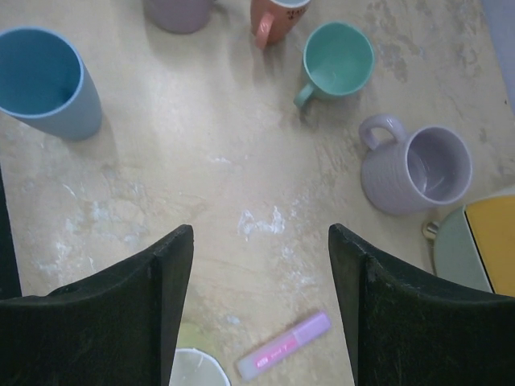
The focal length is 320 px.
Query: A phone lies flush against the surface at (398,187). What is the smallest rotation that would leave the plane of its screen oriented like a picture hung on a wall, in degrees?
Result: 4
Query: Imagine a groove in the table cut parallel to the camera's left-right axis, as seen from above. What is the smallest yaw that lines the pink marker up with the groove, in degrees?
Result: 28
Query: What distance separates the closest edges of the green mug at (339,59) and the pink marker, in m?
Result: 0.241
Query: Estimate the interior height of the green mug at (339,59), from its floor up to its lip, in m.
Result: 0.049
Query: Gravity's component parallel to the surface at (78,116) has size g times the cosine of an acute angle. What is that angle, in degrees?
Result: 6
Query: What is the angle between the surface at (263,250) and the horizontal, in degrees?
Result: 0
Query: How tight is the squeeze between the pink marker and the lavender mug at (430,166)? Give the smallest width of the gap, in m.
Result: 0.147
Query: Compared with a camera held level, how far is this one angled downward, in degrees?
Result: 76
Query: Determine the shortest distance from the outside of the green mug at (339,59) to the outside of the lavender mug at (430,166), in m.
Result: 0.036
